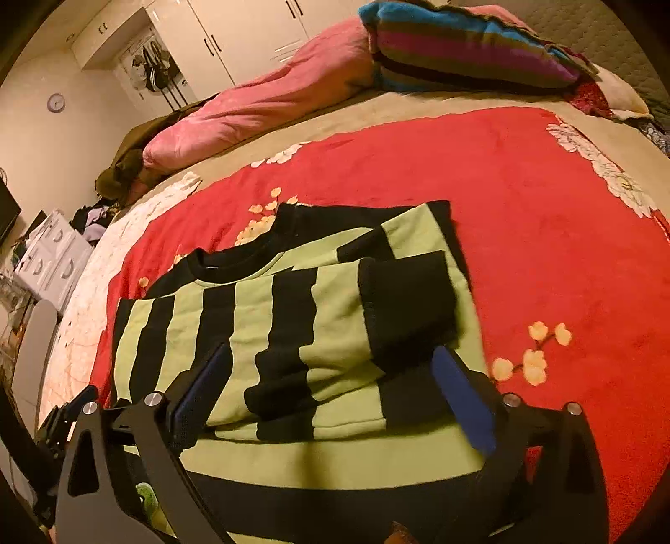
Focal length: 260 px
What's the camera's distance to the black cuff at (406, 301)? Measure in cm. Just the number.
14.0

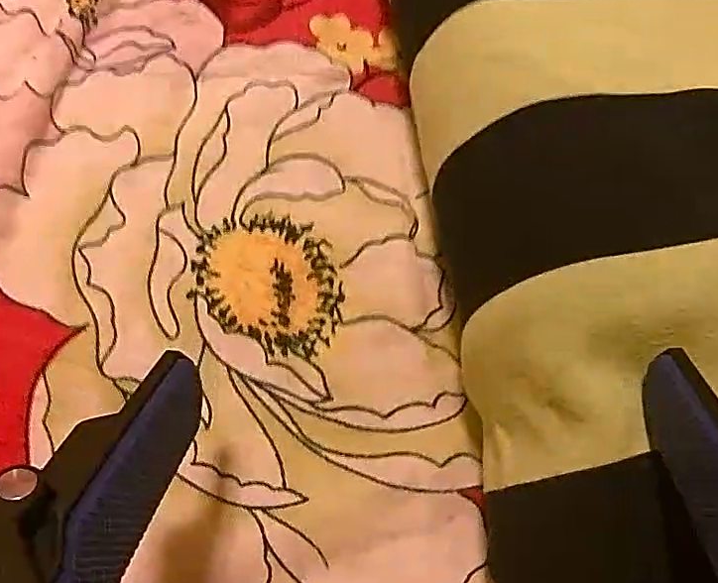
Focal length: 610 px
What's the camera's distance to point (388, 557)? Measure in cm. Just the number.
13.5

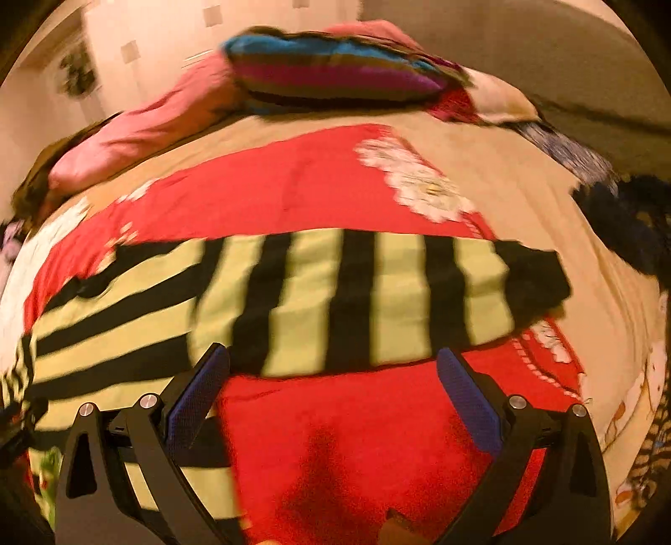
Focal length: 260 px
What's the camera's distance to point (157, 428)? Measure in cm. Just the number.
5.6

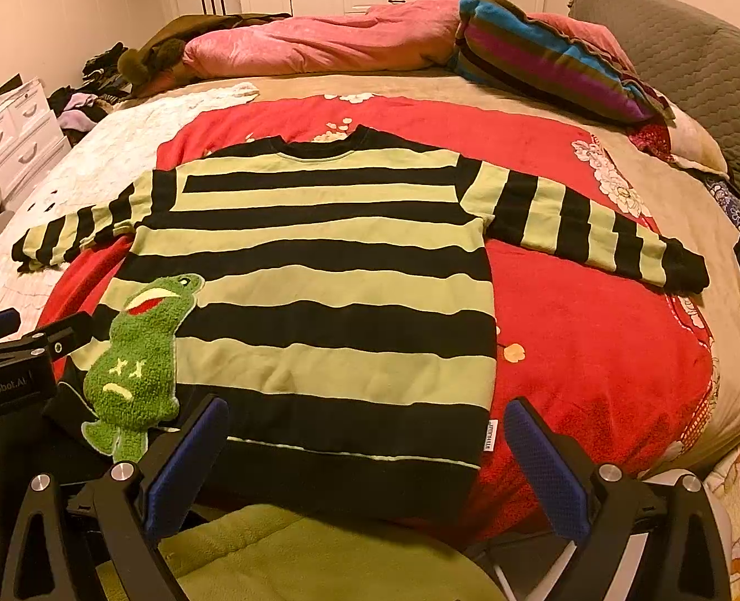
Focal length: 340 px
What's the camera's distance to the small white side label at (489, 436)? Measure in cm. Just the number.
22.3

